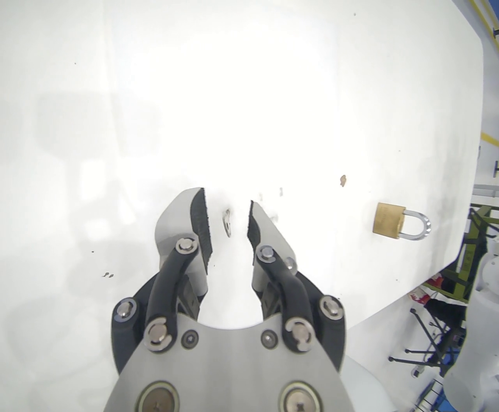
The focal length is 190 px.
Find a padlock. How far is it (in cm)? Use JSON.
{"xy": [388, 218], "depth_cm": 24.8}
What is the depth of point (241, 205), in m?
0.171
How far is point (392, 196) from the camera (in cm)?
27.7
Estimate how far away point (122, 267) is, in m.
0.137
